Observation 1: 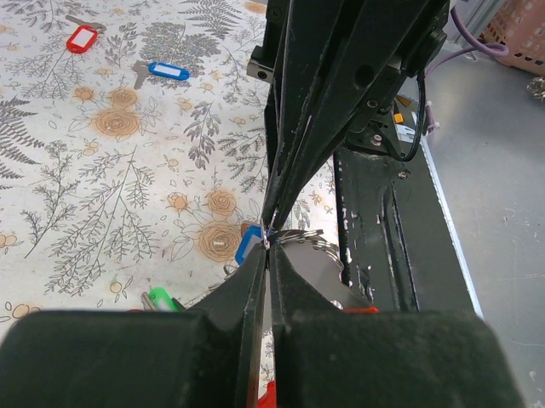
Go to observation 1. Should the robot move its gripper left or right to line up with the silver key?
left
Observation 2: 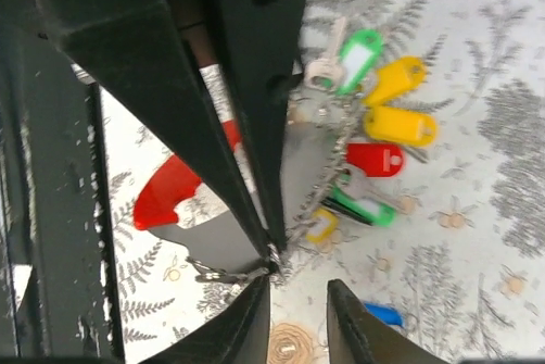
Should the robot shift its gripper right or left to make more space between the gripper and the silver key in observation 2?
left
